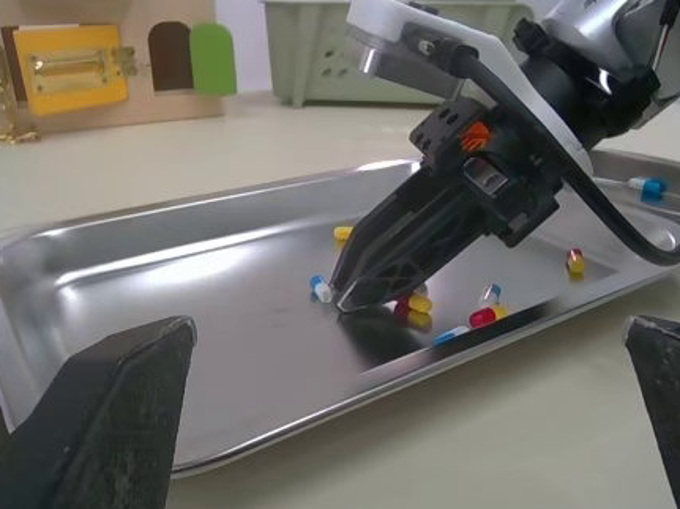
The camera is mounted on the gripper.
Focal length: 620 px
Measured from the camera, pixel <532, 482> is 17.5 centimetres away.
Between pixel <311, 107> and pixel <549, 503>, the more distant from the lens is pixel <311, 107>.
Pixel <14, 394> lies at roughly 18.4 centimetres from the camera.
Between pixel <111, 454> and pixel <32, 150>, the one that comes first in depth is pixel <111, 454>.
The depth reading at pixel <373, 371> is 19.6 centimetres.
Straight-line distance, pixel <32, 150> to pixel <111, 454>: 57.7 centimetres.
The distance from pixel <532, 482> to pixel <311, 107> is 62.4 centimetres.
